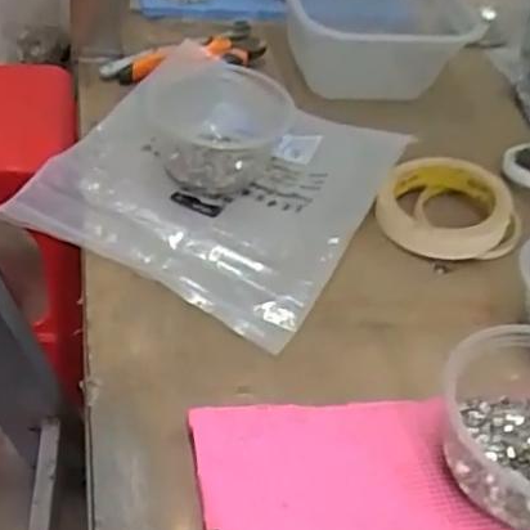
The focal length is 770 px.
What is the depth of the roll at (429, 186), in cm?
60.8
